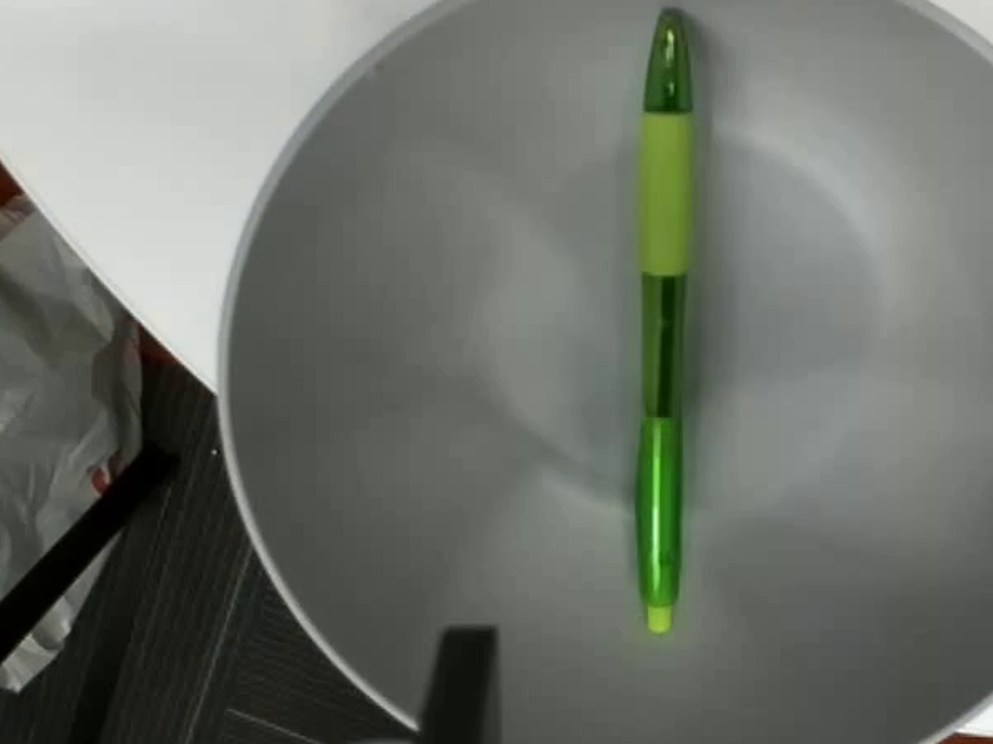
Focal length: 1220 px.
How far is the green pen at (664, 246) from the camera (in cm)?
25.3
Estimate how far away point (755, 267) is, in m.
0.26
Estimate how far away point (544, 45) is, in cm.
22.1
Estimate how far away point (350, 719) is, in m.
1.30
